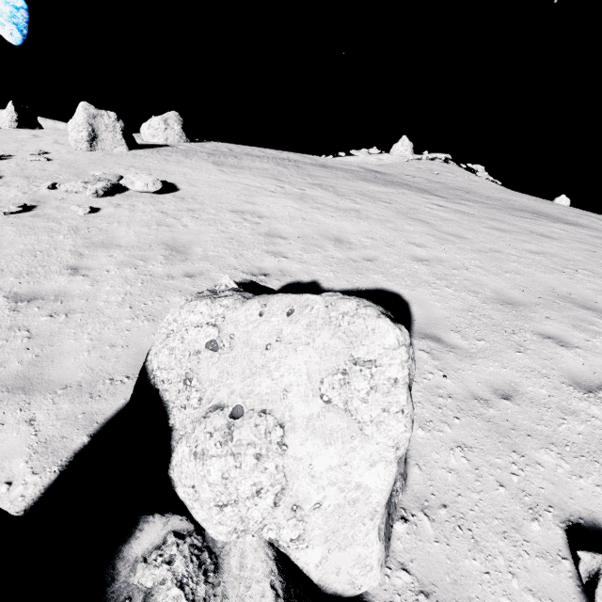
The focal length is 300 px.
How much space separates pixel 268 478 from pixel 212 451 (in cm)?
44

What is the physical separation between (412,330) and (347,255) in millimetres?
3018

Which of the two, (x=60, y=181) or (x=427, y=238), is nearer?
(x=427, y=238)

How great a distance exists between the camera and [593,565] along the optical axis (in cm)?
256

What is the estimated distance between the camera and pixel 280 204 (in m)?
10.9

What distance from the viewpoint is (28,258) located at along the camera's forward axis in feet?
21.2

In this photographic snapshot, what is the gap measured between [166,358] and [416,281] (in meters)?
5.58

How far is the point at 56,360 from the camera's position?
4.21 m

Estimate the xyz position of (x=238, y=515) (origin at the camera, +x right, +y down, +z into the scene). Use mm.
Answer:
(-444, 1526, 2137)

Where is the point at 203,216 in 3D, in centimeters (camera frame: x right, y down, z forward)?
(-296, -256, 916)

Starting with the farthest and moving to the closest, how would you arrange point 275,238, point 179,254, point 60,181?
point 60,181
point 275,238
point 179,254

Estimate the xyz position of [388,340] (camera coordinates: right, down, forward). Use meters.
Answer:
(0.62, 0.28, 2.13)

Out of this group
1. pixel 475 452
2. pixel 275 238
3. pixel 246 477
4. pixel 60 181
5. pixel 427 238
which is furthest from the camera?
pixel 60 181

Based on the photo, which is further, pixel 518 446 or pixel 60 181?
pixel 60 181

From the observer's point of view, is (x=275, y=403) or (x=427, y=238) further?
(x=427, y=238)

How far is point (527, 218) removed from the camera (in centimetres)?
1357

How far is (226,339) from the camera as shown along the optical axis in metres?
2.57

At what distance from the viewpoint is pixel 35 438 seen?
3.31m

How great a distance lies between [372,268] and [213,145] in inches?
855

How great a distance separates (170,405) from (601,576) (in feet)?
12.7

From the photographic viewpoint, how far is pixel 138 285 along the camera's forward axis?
5.86m

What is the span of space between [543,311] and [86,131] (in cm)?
2121

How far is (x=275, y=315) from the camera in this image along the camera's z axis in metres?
2.56
